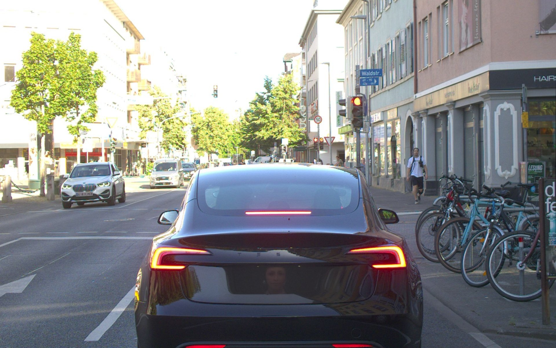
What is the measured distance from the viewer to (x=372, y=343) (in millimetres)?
5680

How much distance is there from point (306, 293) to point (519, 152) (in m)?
22.3

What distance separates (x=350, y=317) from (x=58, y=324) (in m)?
4.24

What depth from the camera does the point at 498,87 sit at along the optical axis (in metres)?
27.2

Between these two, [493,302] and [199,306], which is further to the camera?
[493,302]

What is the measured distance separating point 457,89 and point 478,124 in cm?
188

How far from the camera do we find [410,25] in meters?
43.6

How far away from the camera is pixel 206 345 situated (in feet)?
18.6

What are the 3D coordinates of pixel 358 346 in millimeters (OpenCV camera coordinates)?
(467, 996, 5658)

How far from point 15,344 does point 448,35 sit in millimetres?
28724

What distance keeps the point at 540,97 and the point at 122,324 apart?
20.3 m

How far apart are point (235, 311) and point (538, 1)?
22977 millimetres

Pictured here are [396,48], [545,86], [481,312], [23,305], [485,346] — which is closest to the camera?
[485,346]

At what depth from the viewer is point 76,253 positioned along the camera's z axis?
16250 mm

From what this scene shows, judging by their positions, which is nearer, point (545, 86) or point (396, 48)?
point (545, 86)

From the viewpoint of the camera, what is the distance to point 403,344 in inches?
226

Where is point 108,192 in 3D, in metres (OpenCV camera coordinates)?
(-5.82, 0.75, 34.47)

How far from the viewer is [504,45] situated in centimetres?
2722

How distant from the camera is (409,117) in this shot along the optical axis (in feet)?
144

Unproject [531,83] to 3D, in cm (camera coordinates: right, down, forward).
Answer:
(689, -232, 2678)

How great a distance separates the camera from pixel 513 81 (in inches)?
1063

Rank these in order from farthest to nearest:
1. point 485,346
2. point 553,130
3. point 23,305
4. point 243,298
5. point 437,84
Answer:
point 437,84
point 553,130
point 23,305
point 485,346
point 243,298

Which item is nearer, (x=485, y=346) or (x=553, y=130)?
(x=485, y=346)
